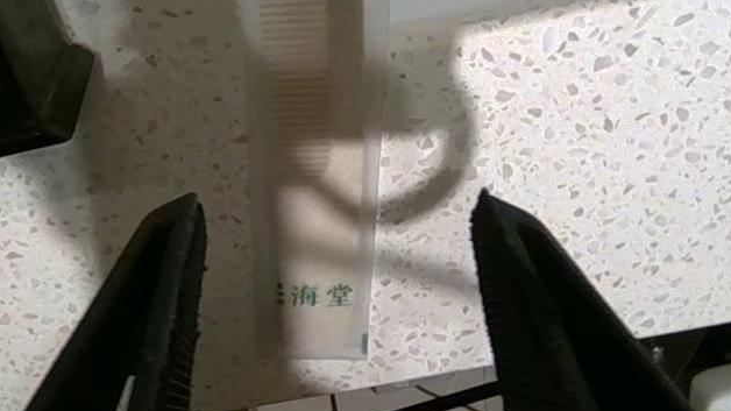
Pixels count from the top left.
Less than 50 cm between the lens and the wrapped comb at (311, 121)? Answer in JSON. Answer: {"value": true}
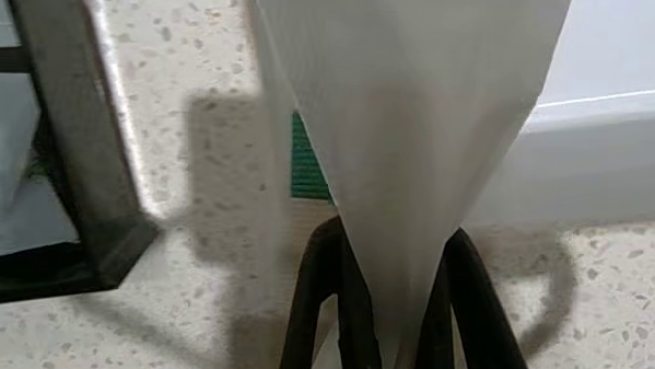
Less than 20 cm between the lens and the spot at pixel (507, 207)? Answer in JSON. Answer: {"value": false}
